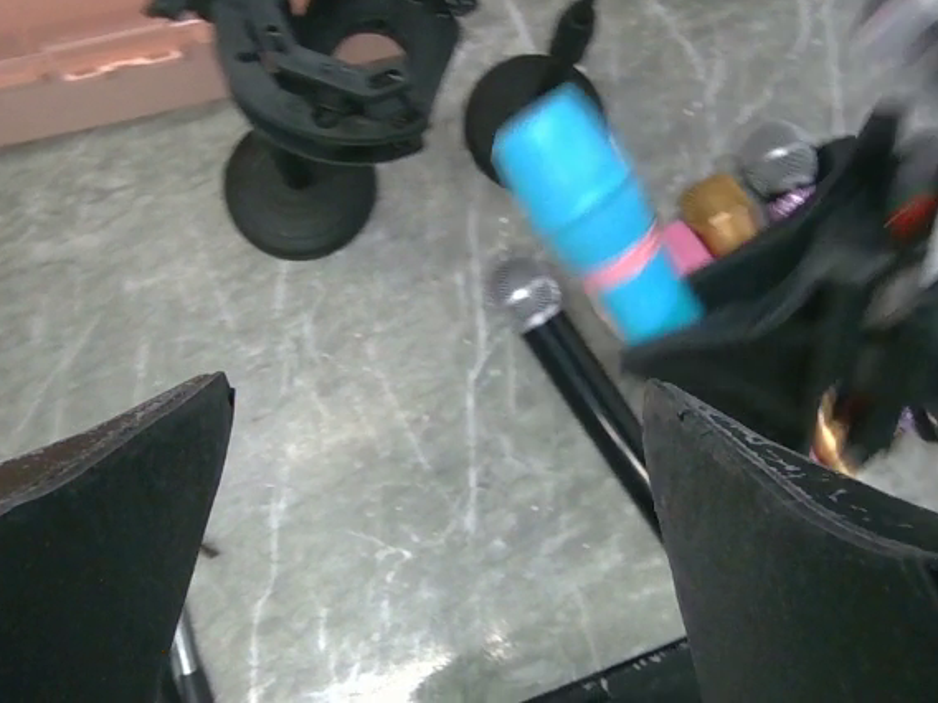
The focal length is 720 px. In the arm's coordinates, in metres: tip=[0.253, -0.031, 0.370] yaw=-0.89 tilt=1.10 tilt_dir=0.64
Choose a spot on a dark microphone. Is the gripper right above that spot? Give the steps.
Dark microphone: pixel (525, 291)
Where the gripper would land: (412, 443)
Offset right in the picture: about 0.080 m
Offset up in the picture: about 0.109 m
Picture right, in the arm's axes = (cos(yaw), sin(yaw)) = (cos(-0.89), sin(-0.89)) = (0.629, -0.777)
Picture up, in the arm's axes = (-sin(yaw), cos(yaw)) = (0.777, 0.629)
Move = offset right * picture right + offset up * picture up = 0.080 * (0.629, -0.777) + 0.109 * (0.777, 0.629) = (0.135, 0.006) m
Target = tip + move = (0.253, -0.031) + (0.135, 0.006) = (0.388, -0.025) m
Length of the move = sqrt(0.135^2 + 0.006^2) = 0.135 m
Lined up (within 0.02 m)? 0.135 >= 0.02, so no
